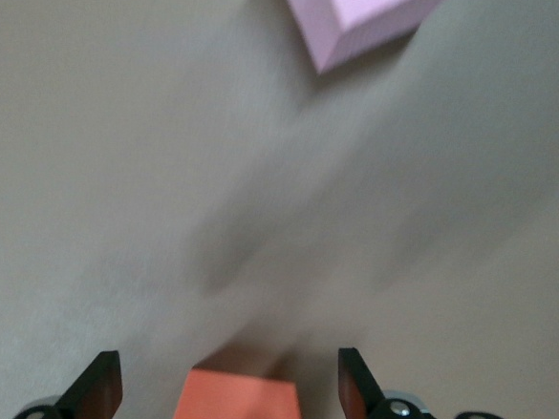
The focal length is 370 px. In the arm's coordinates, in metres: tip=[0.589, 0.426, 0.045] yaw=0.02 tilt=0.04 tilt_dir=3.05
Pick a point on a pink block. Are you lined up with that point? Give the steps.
Pink block: pixel (343, 23)
Spot straight below the gripper: (239, 314)
Gap right in the picture ≈ 0.047 m
Gap up in the picture ≈ 0.135 m
Picture right, in the arm's axes = (cos(yaw), sin(yaw)) = (cos(0.02), sin(0.02)) = (1.000, 0.020)
Picture up, in the arm's axes = (-sin(yaw), cos(yaw)) = (-0.020, 1.000)
Move = gap right × picture right + gap up × picture up = 0.047 × (1.000, 0.020) + 0.135 × (-0.020, 1.000) = (0.044, 0.136) m
New position = tip + move = (0.589, 0.426) + (0.044, 0.136) = (0.633, 0.562) m
Distance to move = √(0.044² + 0.136²) = 0.143 m
Lined up (within 0.02 m)? 0.143 ≥ 0.02, so no
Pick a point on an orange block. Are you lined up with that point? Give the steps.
Orange block: pixel (226, 409)
Spot straight below the gripper: (239, 314)
Gap right in the picture ≈ -0.004 m
Gap up in the picture ≈ -0.035 m
Picture right, in the arm's axes = (cos(yaw), sin(yaw)) = (cos(0.02), sin(0.02)) = (1.000, 0.020)
Picture up, in the arm's axes = (-sin(yaw), cos(yaw)) = (-0.020, 1.000)
Move = gap right × picture right + gap up × picture up = -0.004 × (1.000, 0.020) + (-0.035) × (-0.020, 1.000) = (-0.003, -0.035) m
New position = tip + move = (0.589, 0.426) + (-0.003, -0.035) = (0.586, 0.391) m
Distance to move = √((-0.003)² + (-0.035)²) = 0.035 m
Lined up (within 0.02 m)? 0.035 ≥ 0.02, so no
